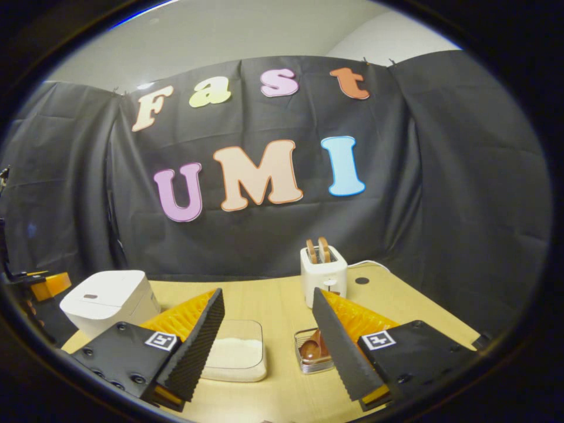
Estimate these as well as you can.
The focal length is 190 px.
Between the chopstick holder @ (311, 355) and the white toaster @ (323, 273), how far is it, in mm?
258 millimeters

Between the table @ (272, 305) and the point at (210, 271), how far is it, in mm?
395 millimeters

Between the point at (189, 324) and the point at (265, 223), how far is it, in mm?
723 millimeters

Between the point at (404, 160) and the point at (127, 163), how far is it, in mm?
1479 millimeters

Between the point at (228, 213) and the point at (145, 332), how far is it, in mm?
750 millimeters

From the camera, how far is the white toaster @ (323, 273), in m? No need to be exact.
0.48 meters

